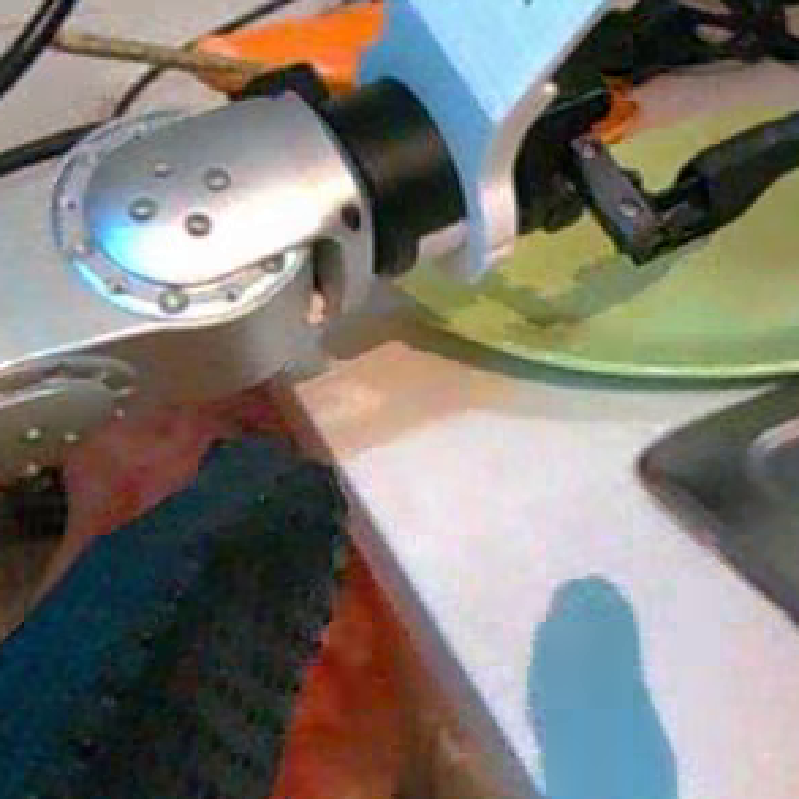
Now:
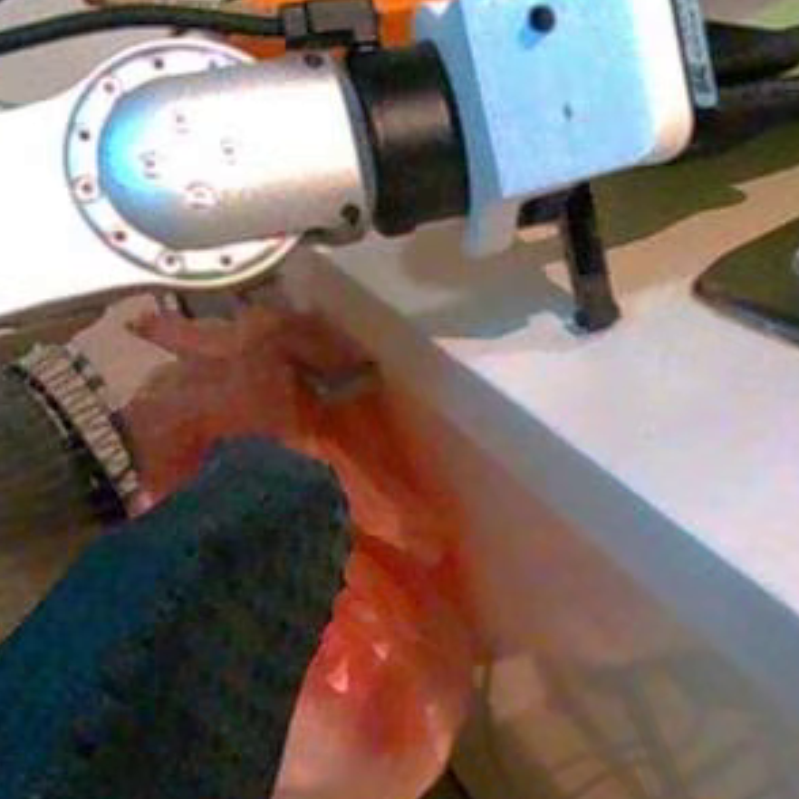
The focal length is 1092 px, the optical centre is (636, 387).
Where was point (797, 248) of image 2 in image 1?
[759, 433]
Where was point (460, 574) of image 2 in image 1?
[388, 674]
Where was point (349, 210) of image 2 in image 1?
moved
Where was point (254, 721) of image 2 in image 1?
on the gripper
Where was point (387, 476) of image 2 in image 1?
hidden
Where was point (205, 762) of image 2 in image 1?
on the gripper
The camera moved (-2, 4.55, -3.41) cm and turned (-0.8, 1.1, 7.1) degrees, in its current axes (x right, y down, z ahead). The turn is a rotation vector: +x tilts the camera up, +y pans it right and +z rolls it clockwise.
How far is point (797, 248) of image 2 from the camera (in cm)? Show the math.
In image 1: (759, 433)
Lens distortion: small
Without the rotation = (759, 433) rotated by (0.8, -1.1, -7.1) degrees = (742, 403)
Parallax in y = 403 - 248 = 155 px
Pixels from centre = 403 - 387 = 16 px
Depth = (focal length * move down - pixels from centre * move ahead) / parallax = (1092 * 4.55 - 16 * (-3.41)) / 155 = (4968.6 - (-54.56)) / 155 = 5023.16 / 155 = 32.4 cm
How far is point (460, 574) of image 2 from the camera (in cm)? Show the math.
In image 1: (388, 674)
Lens distortion: small
Without the rotation = (388, 674) rotated by (0.8, -1.1, -7.1) degrees = (403, 689)
Parallax in y = 689 - 574 = 115 px
Pixels from centre = 689 - 387 = 302 px
Depth = (focal length * move down - pixels from centre * move ahead) / parallax = (1092 * 4.55 - 302 * (-3.41)) / 115 = (4968.6 - (-1029.82)) / 115 = 5998.42 / 115 = 52.2 cm
